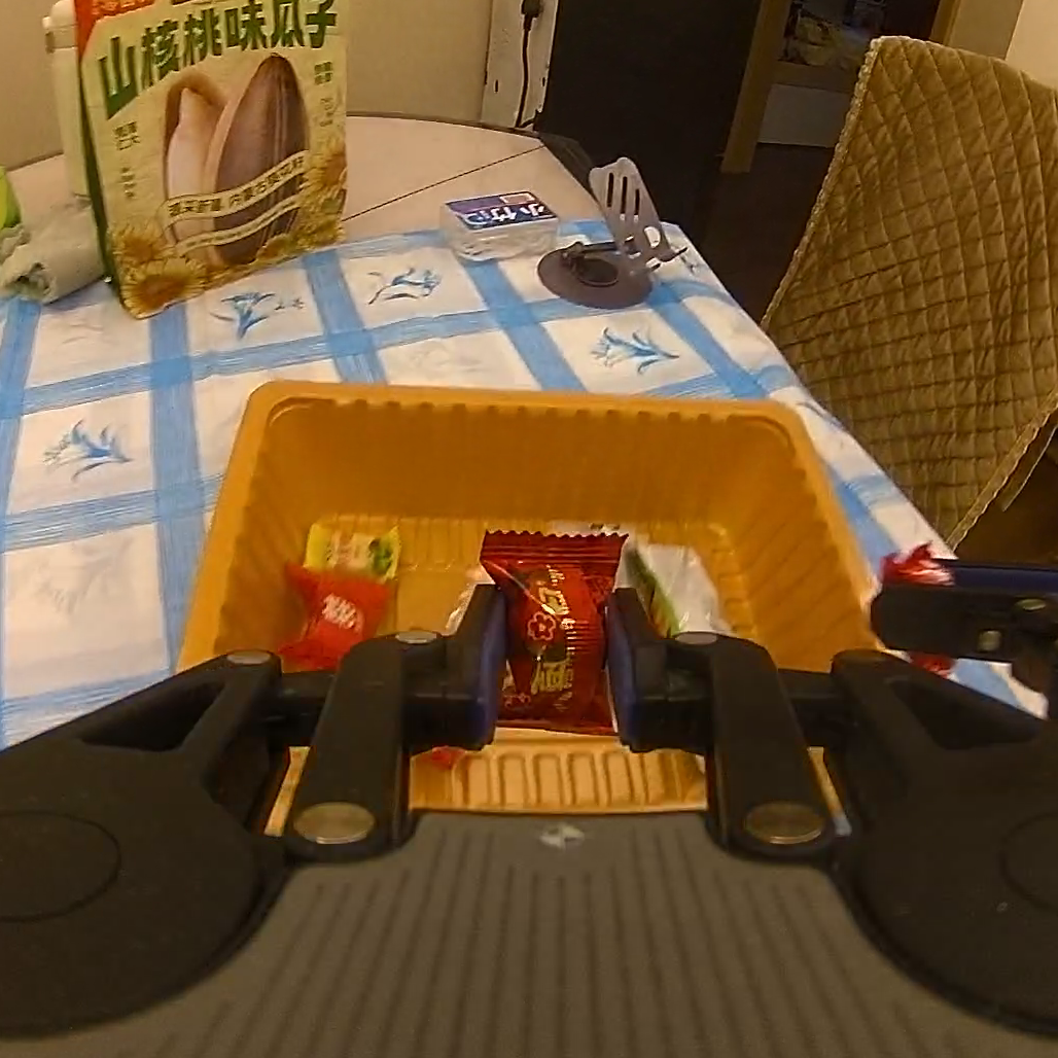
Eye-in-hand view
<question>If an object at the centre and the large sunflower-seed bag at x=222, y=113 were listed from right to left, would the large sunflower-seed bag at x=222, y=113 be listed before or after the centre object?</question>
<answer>after</answer>
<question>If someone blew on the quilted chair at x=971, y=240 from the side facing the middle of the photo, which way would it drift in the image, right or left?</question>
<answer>right</answer>
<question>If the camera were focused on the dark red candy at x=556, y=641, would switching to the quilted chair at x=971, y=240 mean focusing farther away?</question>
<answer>yes</answer>
